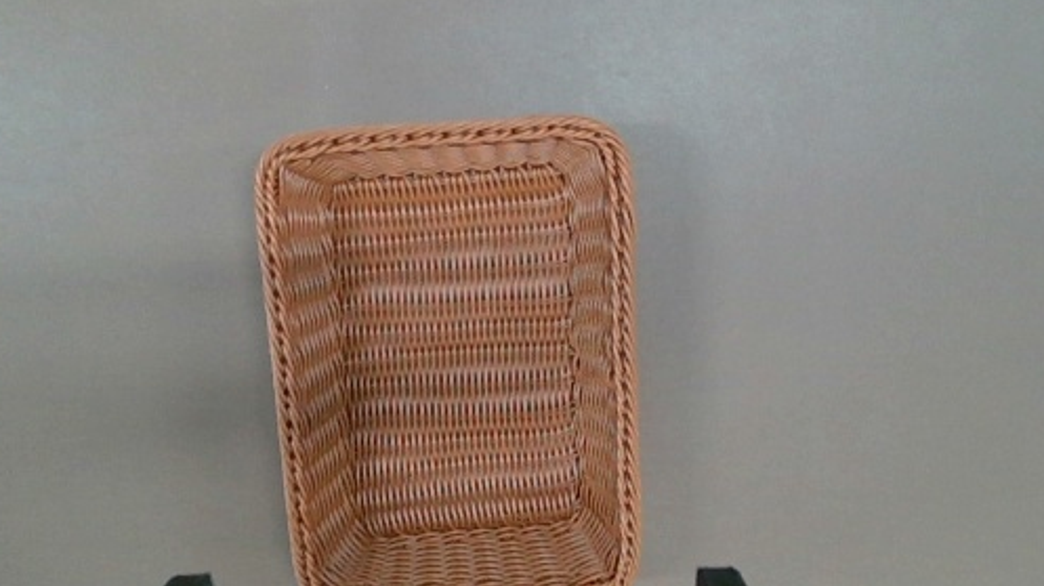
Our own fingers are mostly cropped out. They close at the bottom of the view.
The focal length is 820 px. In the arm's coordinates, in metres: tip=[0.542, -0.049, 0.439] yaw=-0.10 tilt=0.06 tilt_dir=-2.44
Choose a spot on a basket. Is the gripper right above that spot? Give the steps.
Basket: pixel (448, 263)
Going straight down, the gripper lands at: (515, 277)
Gap right in the image: about -0.048 m
Gap up in the image: about 0.010 m
Image right, in the arm's axes = (cos(yaw), sin(yaw)) = (cos(-0.10), sin(-0.10)) = (0.995, -0.100)
Image up, in the arm's axes = (-sin(yaw), cos(yaw)) = (0.100, 0.995)
Move = gap right * image right + gap up * image up = -0.048 * (0.995, -0.100) + 0.010 * (0.100, 0.995) = (-0.047, 0.015) m
New position = tip + move = (0.542, -0.049) + (-0.047, 0.015) = (0.495, -0.034) m
Length of the move = sqrt((-0.047)^2 + 0.015^2) = 0.049 m
Lined up (within 0.02 m)? 0.049 >= 0.02, so no
